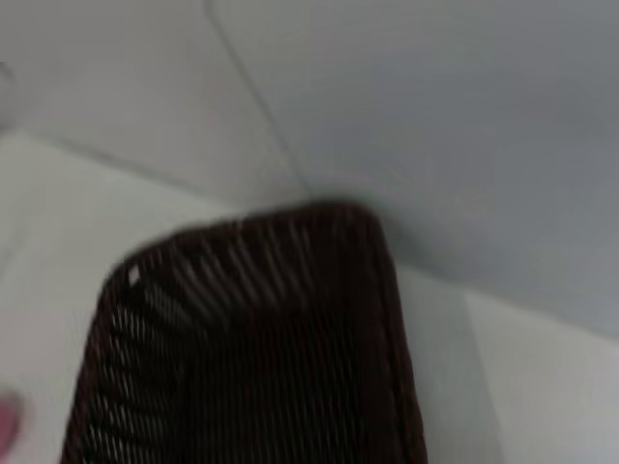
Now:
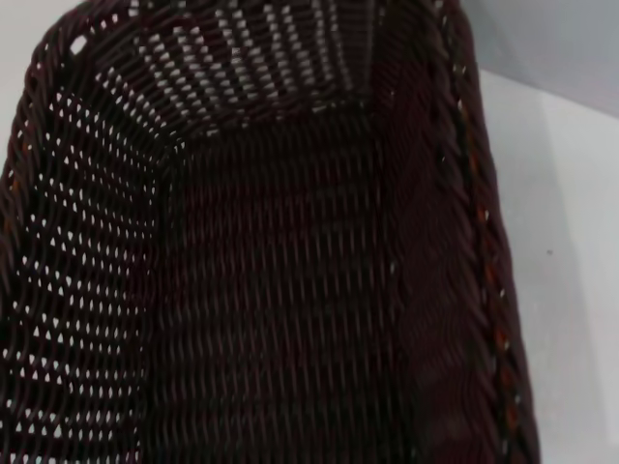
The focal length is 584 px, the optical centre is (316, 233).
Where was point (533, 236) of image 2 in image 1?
[467, 396]
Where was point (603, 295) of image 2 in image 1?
[521, 442]
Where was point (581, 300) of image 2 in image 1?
[506, 446]
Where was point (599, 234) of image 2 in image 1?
[515, 393]
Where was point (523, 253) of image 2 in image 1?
[461, 411]
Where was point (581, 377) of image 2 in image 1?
out of view
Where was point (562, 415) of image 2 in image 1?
out of view
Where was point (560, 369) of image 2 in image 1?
out of view
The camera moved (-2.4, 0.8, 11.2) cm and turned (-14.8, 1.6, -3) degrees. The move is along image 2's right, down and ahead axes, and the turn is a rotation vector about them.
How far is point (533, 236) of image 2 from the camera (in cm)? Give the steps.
In image 1: (467, 396)
Lens distortion: small
Corrected for the turn = (467, 396) rotated by (14.8, -1.6, 3) degrees = (440, 247)
Parallax in x = 440 - 533 = -93 px
Pixels from centre = 440 - 316 = 124 px
Depth = (focal length × move right - pixels from centre × move ahead) / parallax = (584 × (-2.4) - 124 × 11.2) / (-93) = (-1401.6 - 1388.8) / (-93) = -2790.4 / (-93) = 30.0 cm
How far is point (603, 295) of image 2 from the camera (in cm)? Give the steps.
In image 1: (521, 442)
Lens distortion: small
Corrected for the turn = (521, 442) rotated by (14.8, -1.6, 3) degrees = (485, 291)
Parallax in x = 485 - 603 = -118 px
Pixels from centre = 485 - 316 = 169 px
Depth = (focal length × move right - pixels from centre × move ahead) / parallax = (584 × (-2.4) - 169 × 11.2) / (-118) = (-1401.6 - 1892.8) / (-118) = -3294.4 / (-118) = 27.9 cm
